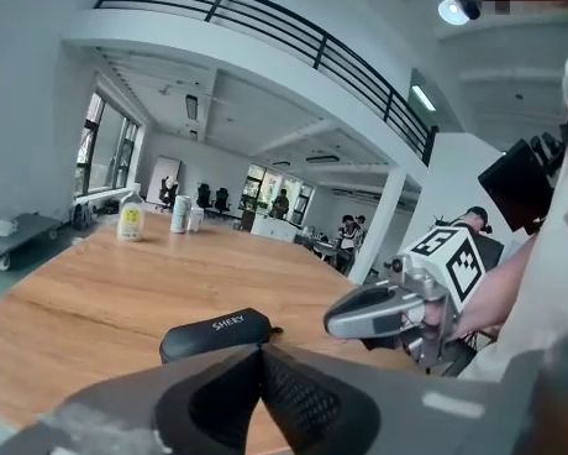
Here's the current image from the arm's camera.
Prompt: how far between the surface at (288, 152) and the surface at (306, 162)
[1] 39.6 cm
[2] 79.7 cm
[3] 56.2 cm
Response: 3

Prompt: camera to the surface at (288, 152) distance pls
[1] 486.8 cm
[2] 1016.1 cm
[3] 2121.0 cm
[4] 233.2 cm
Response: 1

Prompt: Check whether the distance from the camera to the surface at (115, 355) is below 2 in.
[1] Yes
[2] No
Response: 2

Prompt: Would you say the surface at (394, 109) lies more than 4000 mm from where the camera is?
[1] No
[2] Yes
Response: 1

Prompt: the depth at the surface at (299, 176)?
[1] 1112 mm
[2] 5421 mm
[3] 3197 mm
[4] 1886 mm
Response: 2

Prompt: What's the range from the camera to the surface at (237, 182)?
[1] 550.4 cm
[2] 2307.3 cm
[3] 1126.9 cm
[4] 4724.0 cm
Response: 1

